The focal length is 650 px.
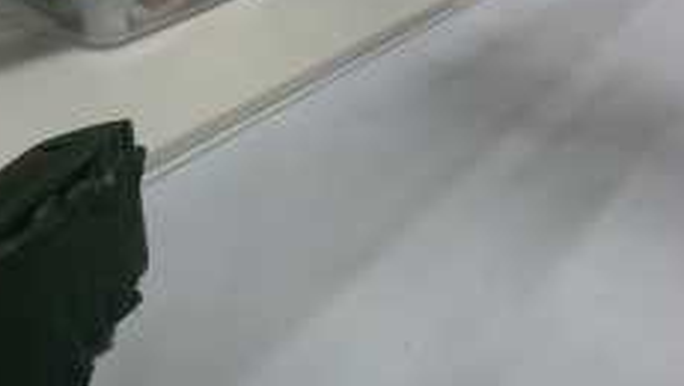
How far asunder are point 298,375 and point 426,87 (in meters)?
0.173

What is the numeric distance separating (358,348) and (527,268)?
0.077 meters

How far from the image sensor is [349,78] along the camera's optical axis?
32.3cm

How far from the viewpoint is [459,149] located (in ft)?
0.970

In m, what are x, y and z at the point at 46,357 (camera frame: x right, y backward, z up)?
(-0.031, -0.072, -0.017)

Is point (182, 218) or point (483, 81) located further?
point (483, 81)

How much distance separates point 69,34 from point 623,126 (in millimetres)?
273

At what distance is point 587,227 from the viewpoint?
0.888ft

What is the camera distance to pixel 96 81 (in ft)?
0.892

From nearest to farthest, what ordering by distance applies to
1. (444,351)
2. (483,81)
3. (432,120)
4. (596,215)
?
1. (444,351)
2. (596,215)
3. (432,120)
4. (483,81)

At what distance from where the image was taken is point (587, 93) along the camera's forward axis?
13.57 inches

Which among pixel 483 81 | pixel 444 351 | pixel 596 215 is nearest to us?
pixel 444 351

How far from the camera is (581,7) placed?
42.0 cm

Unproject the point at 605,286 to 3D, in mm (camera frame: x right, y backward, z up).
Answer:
(103, -248, -36)

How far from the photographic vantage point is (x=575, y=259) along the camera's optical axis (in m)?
0.256

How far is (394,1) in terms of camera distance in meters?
0.359

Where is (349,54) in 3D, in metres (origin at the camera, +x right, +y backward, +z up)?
(0.004, -0.322, 0.070)

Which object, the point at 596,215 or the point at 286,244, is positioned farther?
the point at 596,215

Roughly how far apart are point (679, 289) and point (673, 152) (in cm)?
9.4

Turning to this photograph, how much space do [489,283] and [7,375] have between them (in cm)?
19.8

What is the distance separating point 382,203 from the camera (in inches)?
10.43

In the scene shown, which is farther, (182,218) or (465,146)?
(465,146)

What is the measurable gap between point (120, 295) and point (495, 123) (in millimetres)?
256
